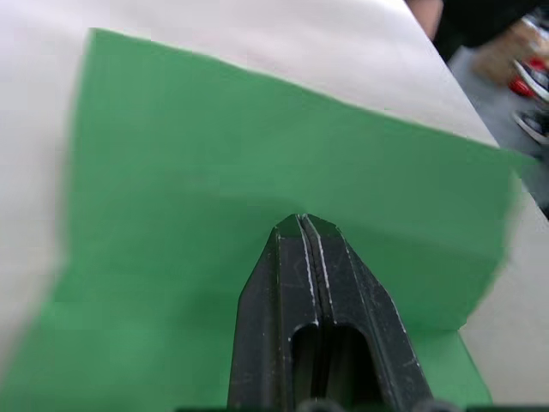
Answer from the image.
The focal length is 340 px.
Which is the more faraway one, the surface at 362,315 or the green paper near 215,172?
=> The green paper near 215,172
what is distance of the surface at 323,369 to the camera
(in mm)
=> 62 millimeters
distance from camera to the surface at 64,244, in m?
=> 0.101 meters
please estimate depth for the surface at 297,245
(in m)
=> 0.072 meters
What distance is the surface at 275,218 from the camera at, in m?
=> 0.093 meters
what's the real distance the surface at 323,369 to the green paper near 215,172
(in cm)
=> 5.8 centimeters
